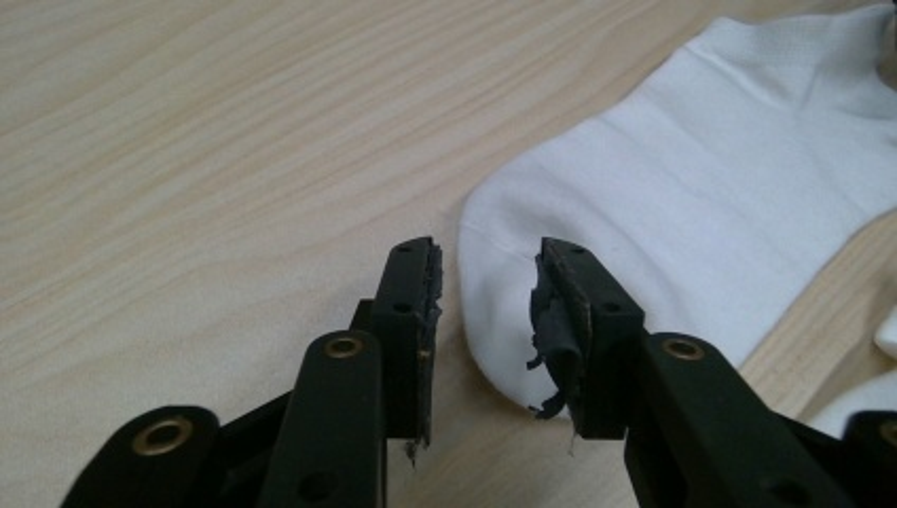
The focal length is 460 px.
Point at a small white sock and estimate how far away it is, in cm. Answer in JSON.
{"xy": [714, 185], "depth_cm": 14.9}
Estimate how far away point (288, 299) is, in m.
0.12
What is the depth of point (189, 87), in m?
0.16
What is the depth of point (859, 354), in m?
0.13
